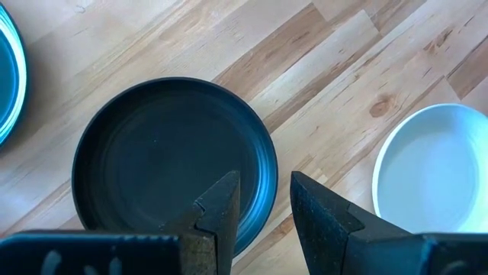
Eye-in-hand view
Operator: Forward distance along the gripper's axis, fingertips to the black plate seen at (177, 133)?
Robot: roughly 6.0 inches
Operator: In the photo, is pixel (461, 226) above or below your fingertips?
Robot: below
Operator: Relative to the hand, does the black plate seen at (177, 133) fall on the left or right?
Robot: left
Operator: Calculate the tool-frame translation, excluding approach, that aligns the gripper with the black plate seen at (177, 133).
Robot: 3.3 inches left, 1.1 inches down
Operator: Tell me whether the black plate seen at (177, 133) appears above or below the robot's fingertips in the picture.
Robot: above
